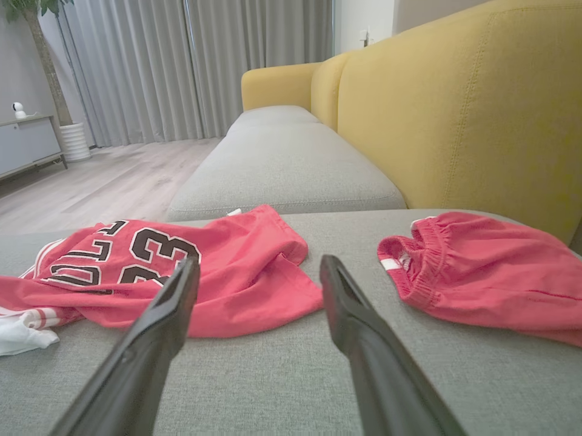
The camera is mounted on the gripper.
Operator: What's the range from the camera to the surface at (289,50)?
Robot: 341.3 centimetres
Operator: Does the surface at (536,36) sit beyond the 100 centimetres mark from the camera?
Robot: no
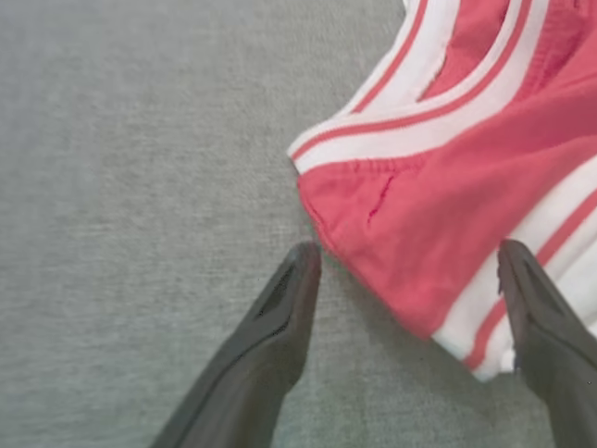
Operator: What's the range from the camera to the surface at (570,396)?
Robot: 6.2 centimetres
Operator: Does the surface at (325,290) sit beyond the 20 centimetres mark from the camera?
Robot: no
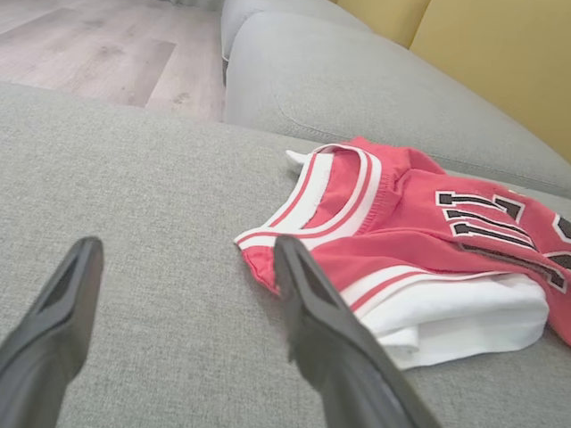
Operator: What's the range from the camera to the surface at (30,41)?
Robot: 166.5 centimetres
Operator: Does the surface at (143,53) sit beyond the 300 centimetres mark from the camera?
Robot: no
